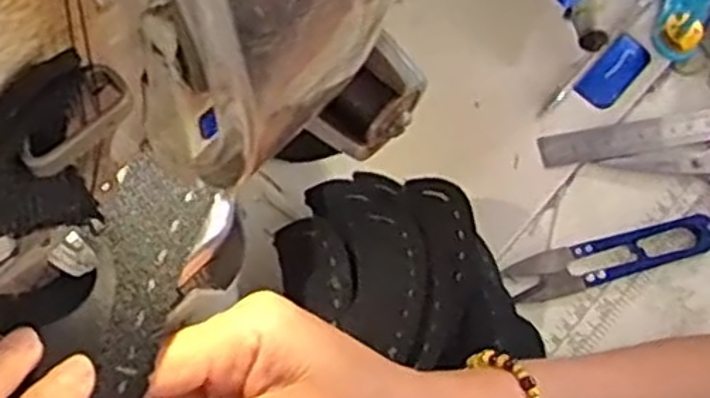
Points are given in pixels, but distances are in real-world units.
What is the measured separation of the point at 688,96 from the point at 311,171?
23.9cm

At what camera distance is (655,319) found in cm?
46.6

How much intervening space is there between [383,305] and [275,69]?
262 millimetres

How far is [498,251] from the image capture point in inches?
18.96

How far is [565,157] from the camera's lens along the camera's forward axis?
0.51 m

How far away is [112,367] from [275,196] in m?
0.23

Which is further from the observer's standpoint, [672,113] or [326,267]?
[672,113]

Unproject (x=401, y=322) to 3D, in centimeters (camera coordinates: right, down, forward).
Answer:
(1.9, 5.1, 35.9)

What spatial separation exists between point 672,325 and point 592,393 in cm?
15.6

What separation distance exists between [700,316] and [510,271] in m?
0.10

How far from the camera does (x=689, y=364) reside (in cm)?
37.6

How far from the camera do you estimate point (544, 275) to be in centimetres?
47.4

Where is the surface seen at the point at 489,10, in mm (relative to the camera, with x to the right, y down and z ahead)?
(79, -111, 514)

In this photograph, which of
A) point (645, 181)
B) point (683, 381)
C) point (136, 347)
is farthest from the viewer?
point (645, 181)

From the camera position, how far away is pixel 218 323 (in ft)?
0.88

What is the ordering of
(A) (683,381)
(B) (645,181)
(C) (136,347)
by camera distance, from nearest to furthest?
(C) (136,347) → (A) (683,381) → (B) (645,181)

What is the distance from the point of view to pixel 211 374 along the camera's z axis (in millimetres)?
264

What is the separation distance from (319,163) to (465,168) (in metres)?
0.08

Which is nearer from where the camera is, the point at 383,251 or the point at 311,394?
the point at 311,394

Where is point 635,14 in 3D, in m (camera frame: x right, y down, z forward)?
(0.176, -0.116, 0.547)

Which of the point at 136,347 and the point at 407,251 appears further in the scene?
the point at 407,251

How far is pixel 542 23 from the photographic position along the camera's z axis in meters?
0.52

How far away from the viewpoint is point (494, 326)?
0.42 meters
